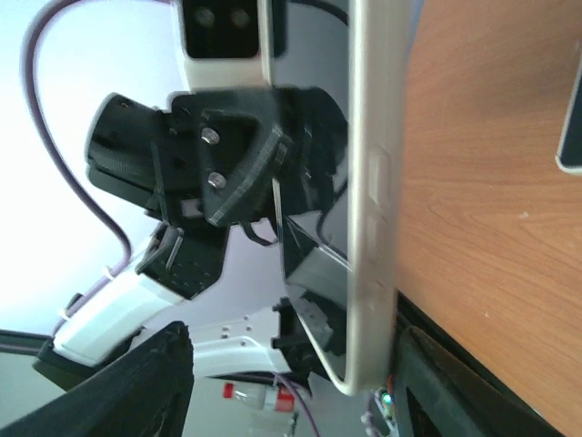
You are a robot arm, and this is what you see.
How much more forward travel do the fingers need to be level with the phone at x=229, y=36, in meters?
about 0.133 m
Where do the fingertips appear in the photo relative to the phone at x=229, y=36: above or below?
below
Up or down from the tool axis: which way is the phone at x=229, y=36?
up
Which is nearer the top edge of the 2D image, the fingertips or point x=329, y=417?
the fingertips
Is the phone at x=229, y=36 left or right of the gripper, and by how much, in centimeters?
3.5 cm to the left
